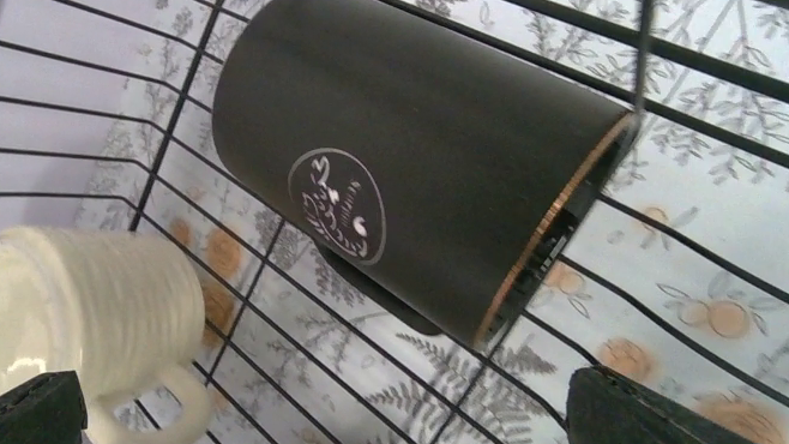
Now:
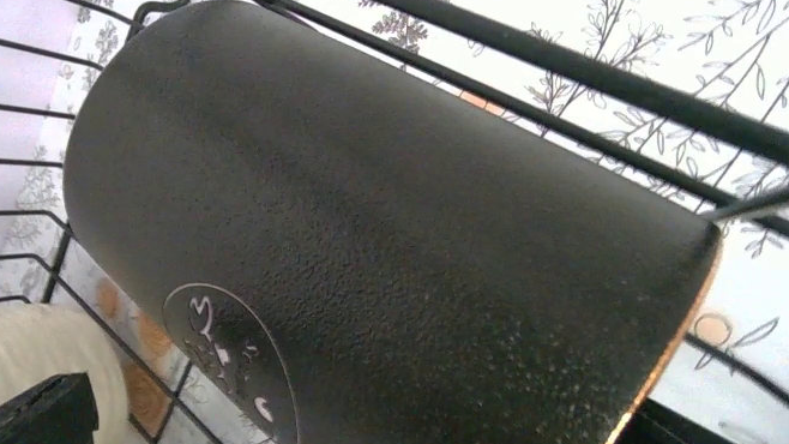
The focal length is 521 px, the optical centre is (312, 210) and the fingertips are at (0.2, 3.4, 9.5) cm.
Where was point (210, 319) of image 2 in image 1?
[326, 172]
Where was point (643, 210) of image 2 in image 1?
[586, 101]
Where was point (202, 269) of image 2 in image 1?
[324, 134]
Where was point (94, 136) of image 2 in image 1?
[237, 74]
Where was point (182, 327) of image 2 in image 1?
[304, 183]
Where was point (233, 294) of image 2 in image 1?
[344, 152]
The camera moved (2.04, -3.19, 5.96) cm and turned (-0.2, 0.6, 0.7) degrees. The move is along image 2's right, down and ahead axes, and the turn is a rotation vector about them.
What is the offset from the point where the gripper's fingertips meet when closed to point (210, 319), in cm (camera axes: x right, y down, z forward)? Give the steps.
In image 1: (326, 172)
Lens distortion: small
Without the rotation = (326, 172) rotated by (0.2, -0.6, -0.7) degrees = (320, 170)
Parallax in y = 170 − 319 = -149 px
Pixels from centre = 170 − 210 = -40 px
Depth = (focal length × move down − pixels from centre × move ahead) / parallax = (521 × (-3.19) − (-40) × 5.96) / (-149) = (-1661.99 − (-238.4)) / (-149) = -1423.59 / (-149) = 9.6 cm
Right of the camera = (x − centre x) × depth / focal length = (210 − 312) × 9.6 / 521 = -1.9 cm
Down from the camera = (y − centre y) × depth / focal length = (319 − 210) × 9.6 / 521 = 2.0 cm
Offset = (right, down, depth) − fingertips = (-1.9, 2.0, 9.6) − (0.2, 3.4, 9.5) = (-2.1, -1.4, 0.1) cm
Would the fingertips close on that exact spot? maybe
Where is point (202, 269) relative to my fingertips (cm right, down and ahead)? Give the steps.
In image 1: (324, 134)
Lens distortion: small
Without the rotation = (324, 134) rotated by (0.2, -0.6, -0.7) degrees = (318, 132)
Parallax in y = 132 − 269 = -137 px
Pixels from centre = 132 − 210 = -78 px
Depth = (focal length × move down − pixels from centre × move ahead) / parallax = (521 × (-3.19) − (-78) × 5.96) / (-137) = (-1661.99 − (-464.88)) / (-137) = -1197.11 / (-137) = 8.7 cm
Right of the camera = (x − centre x) × depth / focal length = (202 − 312) × 8.7 / 521 = -1.8 cm
Down from the camera = (y − centre y) × depth / focal length = (269 − 210) × 8.7 / 521 = 1.0 cm
Offset = (right, down, depth) − fingertips = (-1.8, 1.0, 8.7) − (0.2, 3.4, 9.5) = (-2.0, -2.4, -0.8) cm
Would the fingertips close on that exact spot? no
